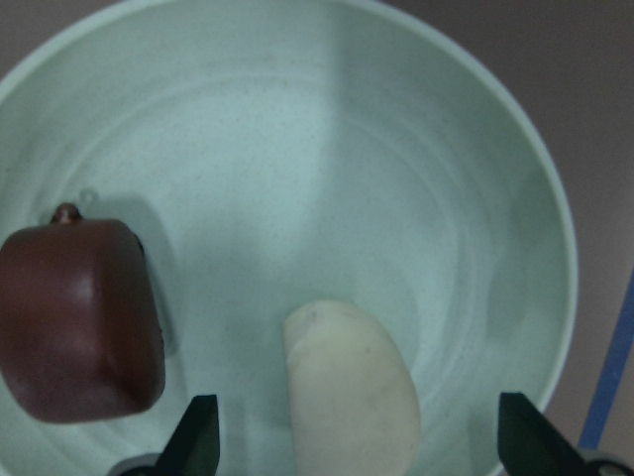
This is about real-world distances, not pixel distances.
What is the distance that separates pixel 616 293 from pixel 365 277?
10.1 centimetres

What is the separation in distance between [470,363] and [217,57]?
137mm

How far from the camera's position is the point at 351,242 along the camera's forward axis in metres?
0.161

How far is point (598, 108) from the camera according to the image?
0.518 feet

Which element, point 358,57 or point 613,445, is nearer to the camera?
point 358,57

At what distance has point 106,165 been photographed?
0.475 feet

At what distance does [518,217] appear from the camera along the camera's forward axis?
0.490 ft

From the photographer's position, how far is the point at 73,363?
0.402 ft

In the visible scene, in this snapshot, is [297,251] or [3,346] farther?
[297,251]

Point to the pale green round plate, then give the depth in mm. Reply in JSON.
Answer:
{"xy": [396, 129], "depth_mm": 148}

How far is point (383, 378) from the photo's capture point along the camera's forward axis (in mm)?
139

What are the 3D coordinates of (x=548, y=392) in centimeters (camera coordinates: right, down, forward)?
(7.8, 5.3, 15.8)

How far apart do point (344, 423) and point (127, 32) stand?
0.125 m

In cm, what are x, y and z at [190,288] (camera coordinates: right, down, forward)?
(-4.6, 1.8, 16.0)

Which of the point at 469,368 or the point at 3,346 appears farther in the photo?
the point at 469,368

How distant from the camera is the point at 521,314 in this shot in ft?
0.524

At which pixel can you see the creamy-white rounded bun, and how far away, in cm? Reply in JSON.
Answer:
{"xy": [349, 393], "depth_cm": 13.7}

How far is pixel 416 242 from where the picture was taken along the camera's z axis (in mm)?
163

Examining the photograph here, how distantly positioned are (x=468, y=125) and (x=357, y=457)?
0.107 meters

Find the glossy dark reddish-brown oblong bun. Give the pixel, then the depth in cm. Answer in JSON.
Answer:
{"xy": [78, 316], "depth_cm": 12.1}
